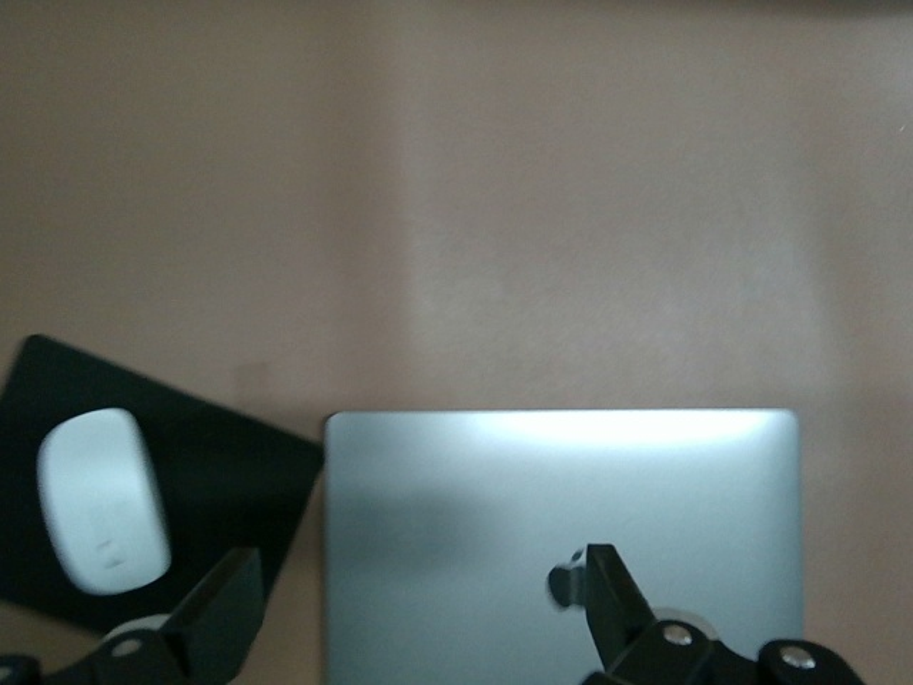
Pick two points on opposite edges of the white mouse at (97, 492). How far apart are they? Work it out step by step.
Physical span ≈ 11.0 cm
Endpoints: (76, 417), (125, 591)
Span in pixels = √((125 − 76)² + (591 − 417)²) = 181 px
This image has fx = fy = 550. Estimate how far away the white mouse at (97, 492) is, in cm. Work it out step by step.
Distance from the camera = focal length × physical span / span in pixels = 550 × 11.0 / 181 = 33.4 cm
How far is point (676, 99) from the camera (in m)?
0.371
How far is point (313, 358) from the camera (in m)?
0.356
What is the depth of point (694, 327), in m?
0.366
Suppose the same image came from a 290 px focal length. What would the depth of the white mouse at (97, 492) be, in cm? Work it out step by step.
Distance from the camera = focal length × physical span / span in pixels = 290 × 11.0 / 181 = 17.6 cm
